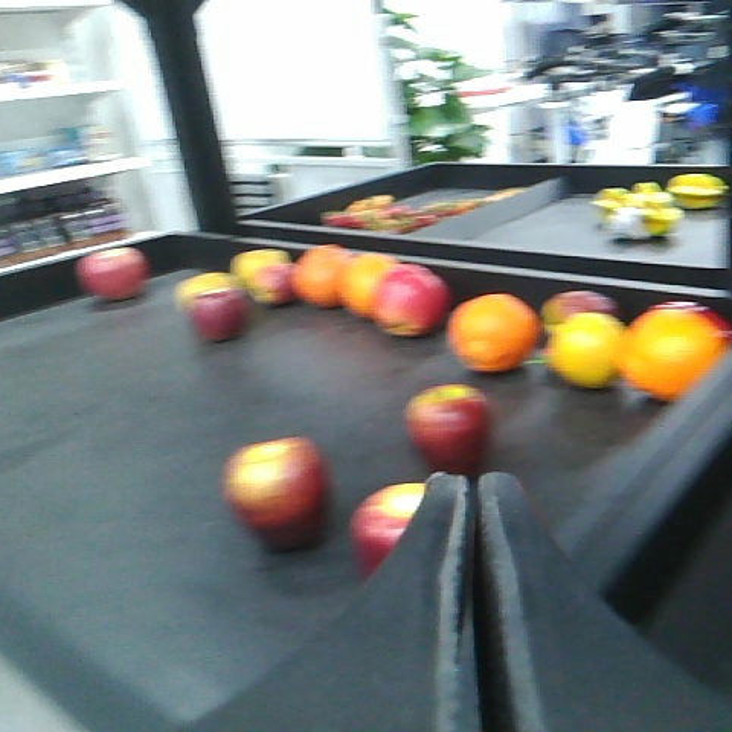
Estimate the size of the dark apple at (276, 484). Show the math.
True size ≈ 8.3 cm
Endpoints: (270, 441), (285, 550)
Size in pixels = √((285 − 270)² + (550 − 441)²) = 110 px
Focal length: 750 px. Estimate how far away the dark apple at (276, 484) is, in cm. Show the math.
Depth = focal length × true size / size in pixels = 750 × 8.3 / 110 = 56.6 cm
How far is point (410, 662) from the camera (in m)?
0.07
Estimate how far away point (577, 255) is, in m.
1.08
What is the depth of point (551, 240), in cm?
144.2
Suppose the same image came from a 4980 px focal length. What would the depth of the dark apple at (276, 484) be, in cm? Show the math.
Depth = focal length × true size / size in pixels = 4980 × 8.3 / 110 = 375.8 cm
